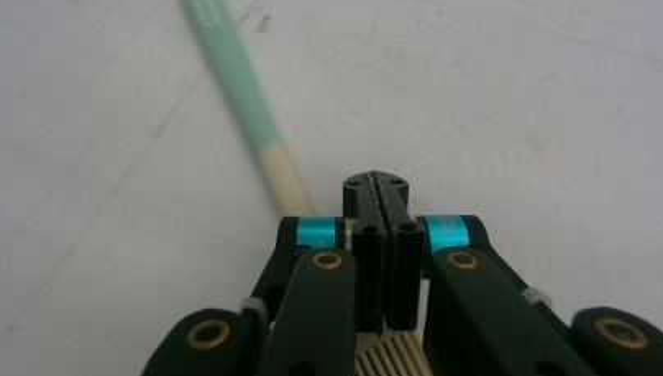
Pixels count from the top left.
how far is it the stick near x=233, y=74 to the surface at x=123, y=43
[inches]

Roughly 2 in in a straight line.

From where the camera sits, does the surface at x=51, y=350 lie nearer than the surface at x=123, y=43? Yes or no?

yes

the camera and the stick near x=233, y=74 more than 11 in apart? Yes or no?

no

What's the camera's distance to the surface at x=437, y=247 (inches)?

The depth is 3 in.

What's farther from the viewpoint: the surface at x=222, y=89 or the surface at x=153, y=288?

The more distant is the surface at x=222, y=89.

How far is the surface at x=137, y=343 from where the picture was taken (inches)?

About 4 in.

